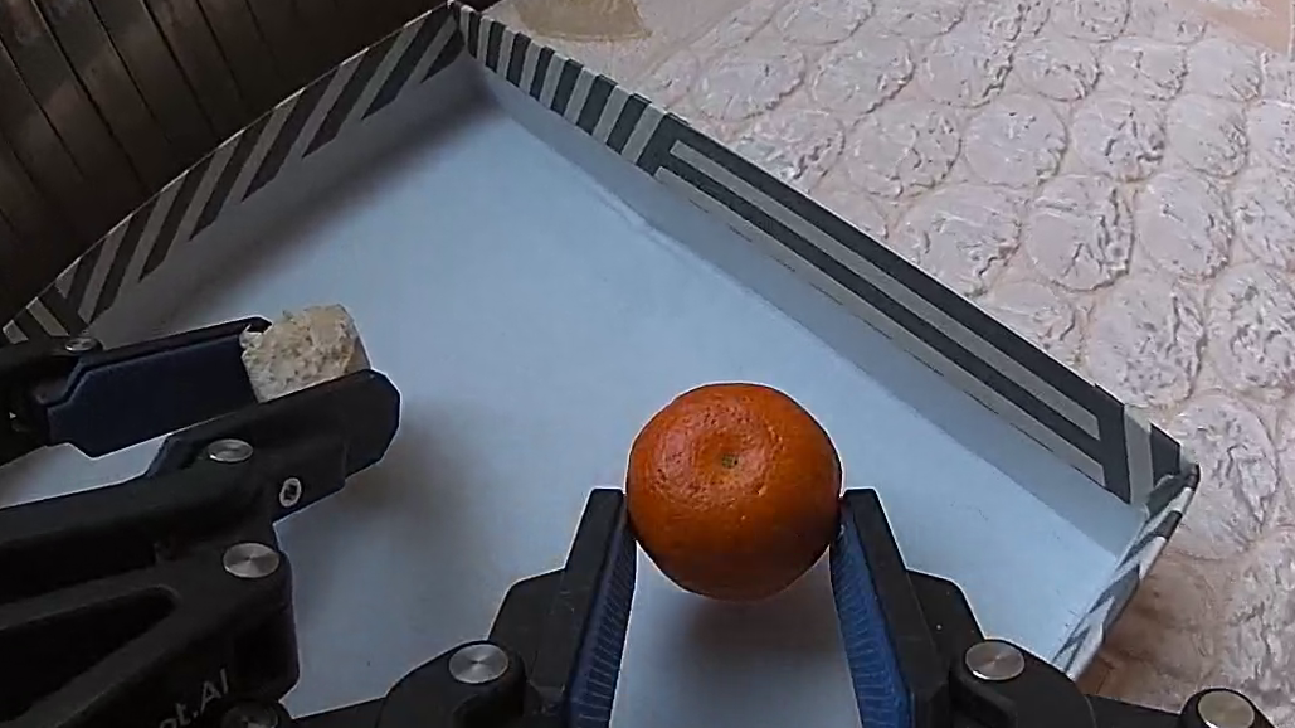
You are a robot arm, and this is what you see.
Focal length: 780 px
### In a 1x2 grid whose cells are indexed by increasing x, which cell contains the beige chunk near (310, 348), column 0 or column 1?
column 0

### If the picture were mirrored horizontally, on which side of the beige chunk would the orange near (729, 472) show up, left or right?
left

